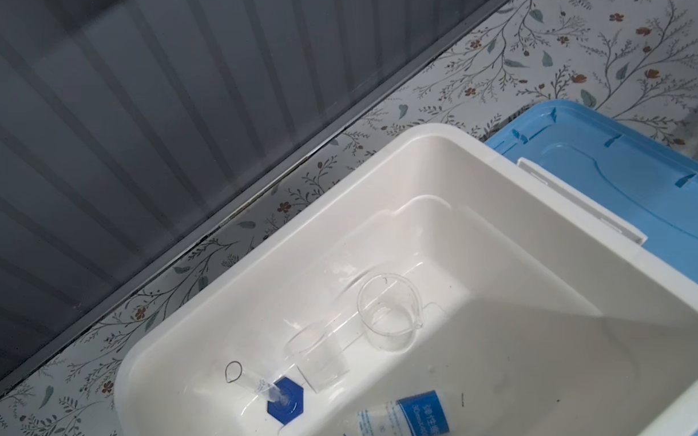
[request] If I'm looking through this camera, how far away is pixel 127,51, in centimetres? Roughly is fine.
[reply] 37
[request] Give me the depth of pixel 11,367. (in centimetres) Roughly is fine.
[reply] 48
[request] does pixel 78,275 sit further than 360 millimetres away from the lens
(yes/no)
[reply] Yes.
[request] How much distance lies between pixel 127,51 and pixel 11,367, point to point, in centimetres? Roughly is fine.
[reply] 46
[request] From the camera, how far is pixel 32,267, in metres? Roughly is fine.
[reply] 0.42
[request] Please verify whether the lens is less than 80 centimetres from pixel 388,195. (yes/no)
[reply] Yes.
